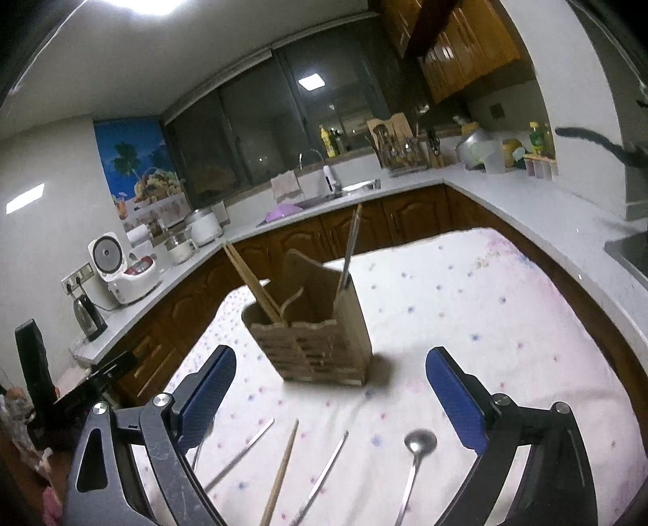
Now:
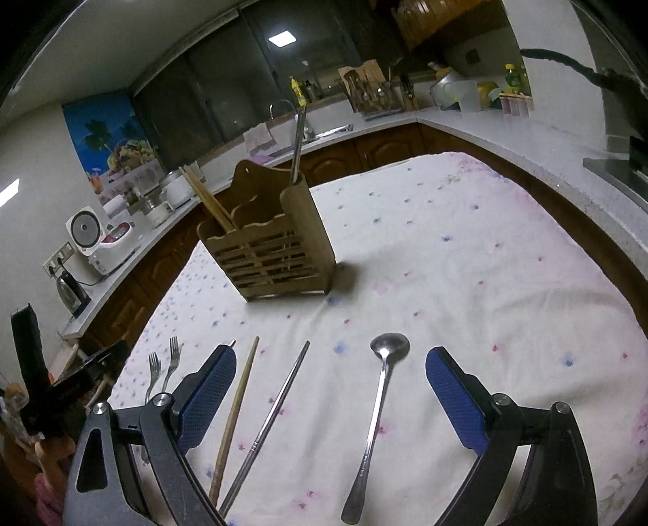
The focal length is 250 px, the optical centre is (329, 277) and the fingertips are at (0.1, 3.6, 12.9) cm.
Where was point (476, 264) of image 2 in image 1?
[500, 365]
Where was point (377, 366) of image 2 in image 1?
[408, 458]
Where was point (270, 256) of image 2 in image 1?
[314, 351]
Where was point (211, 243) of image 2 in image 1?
[255, 331]
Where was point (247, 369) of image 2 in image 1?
[288, 448]
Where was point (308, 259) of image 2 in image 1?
[351, 358]
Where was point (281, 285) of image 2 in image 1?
[321, 374]
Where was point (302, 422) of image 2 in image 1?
[341, 501]
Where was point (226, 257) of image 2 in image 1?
[270, 343]
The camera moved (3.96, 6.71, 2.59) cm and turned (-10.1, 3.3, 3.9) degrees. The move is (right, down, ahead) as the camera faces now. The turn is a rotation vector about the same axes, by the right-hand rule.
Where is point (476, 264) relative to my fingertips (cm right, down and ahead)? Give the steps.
Match in image 1: (500, 365)
Lens distortion: too large to triangulate
Depth by eye ≈ 25.1 cm
Right of the camera ≈ 17.0 cm
Down from the camera ≈ -1.5 cm
Offset = (right, down, depth) - fingertips = (17.0, -1.5, 25.1) - (0.1, 3.6, 12.9) = (16.9, -5.1, 12.2) cm
If I closed now, would that point be between the fingertips? no
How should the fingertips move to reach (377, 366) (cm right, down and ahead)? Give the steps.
Match in image 1: (408, 458)
Lens distortion: too large to triangulate
Depth by eye ≈ 21.1 cm
Right of the camera ≈ 4.3 cm
Down from the camera ≈ 8.0 cm
Offset = (right, down, depth) - fingertips = (4.3, 8.0, 21.1) - (0.1, 3.6, 12.9) = (4.2, 4.4, 8.2) cm
If I closed now, would that point be between the fingertips? no
